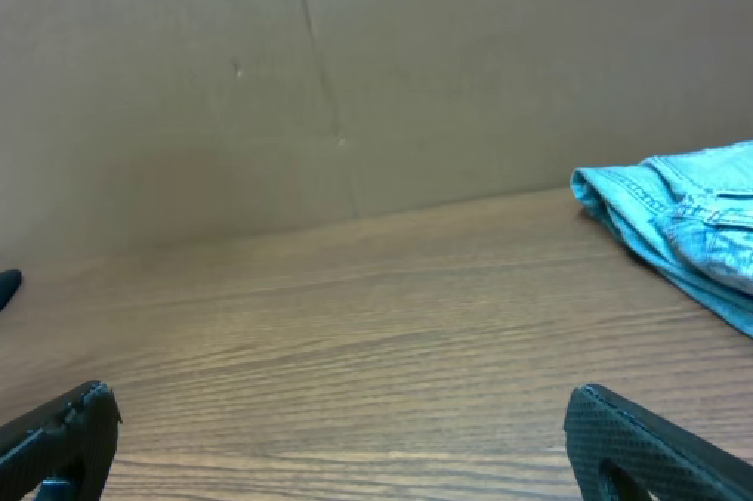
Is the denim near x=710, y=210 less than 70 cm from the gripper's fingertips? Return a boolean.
true
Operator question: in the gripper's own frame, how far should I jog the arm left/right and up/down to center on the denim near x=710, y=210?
26.0 cm to the right / 5.4 cm down
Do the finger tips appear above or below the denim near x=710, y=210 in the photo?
below
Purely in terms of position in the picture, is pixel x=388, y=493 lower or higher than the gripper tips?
lower
